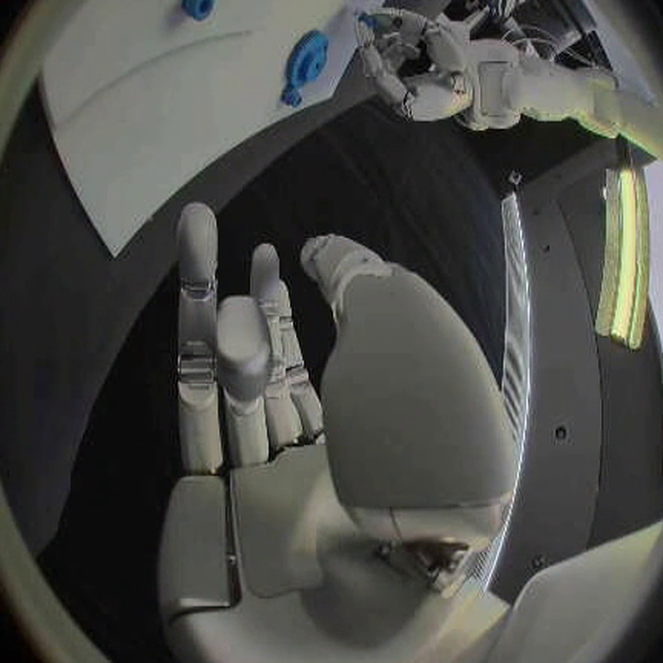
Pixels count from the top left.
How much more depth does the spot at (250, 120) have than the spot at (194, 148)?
4 centimetres
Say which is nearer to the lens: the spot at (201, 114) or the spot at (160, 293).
the spot at (201, 114)
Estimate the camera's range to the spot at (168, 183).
12 centimetres
